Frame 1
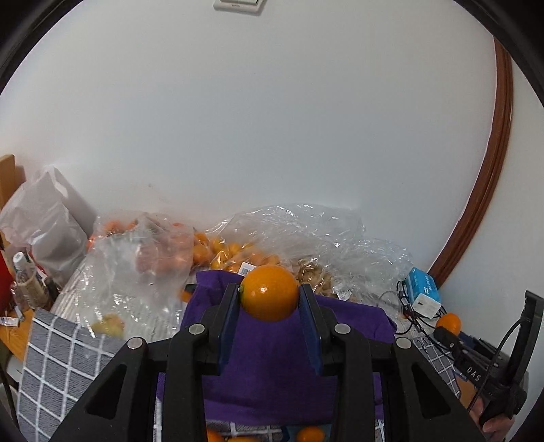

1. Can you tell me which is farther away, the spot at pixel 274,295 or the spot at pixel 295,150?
spot at pixel 295,150
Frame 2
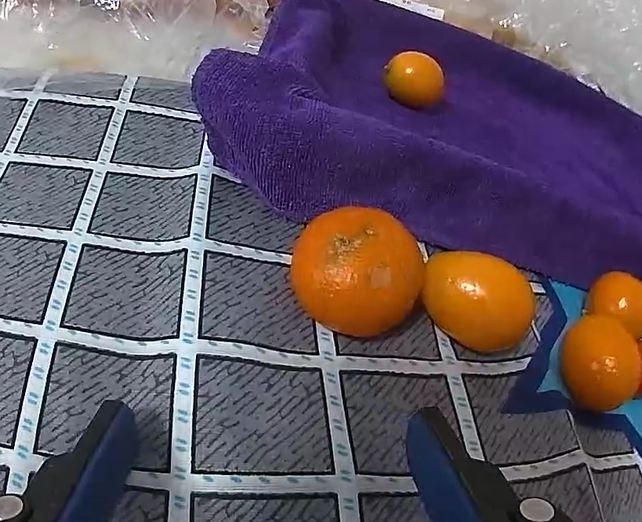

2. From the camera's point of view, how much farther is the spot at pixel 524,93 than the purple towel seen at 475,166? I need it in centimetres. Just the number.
16.0
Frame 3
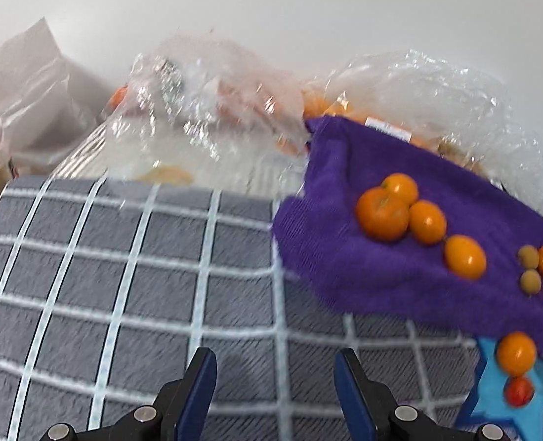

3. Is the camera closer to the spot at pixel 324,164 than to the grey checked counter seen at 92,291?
No
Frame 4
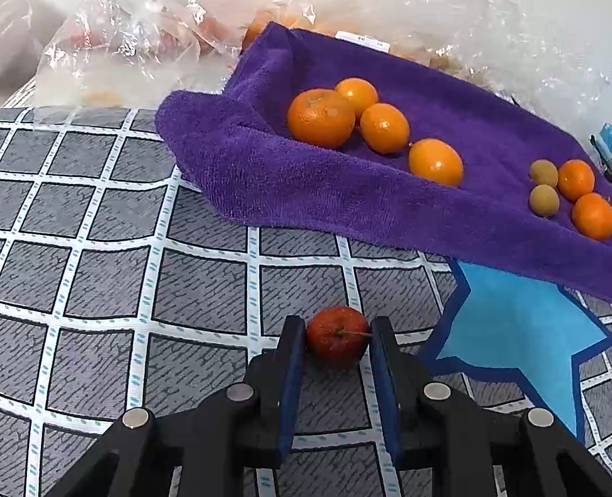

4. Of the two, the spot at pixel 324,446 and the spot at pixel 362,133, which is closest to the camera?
spot at pixel 324,446
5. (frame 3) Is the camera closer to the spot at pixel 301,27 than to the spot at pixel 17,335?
No
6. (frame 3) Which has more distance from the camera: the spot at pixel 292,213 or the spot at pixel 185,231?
spot at pixel 185,231
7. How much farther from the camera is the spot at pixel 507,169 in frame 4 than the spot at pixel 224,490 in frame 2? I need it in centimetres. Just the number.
15.0
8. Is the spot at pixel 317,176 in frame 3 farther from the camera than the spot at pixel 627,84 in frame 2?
No
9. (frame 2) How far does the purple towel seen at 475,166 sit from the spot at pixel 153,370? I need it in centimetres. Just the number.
13.1
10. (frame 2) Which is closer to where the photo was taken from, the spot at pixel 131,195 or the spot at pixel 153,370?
spot at pixel 153,370
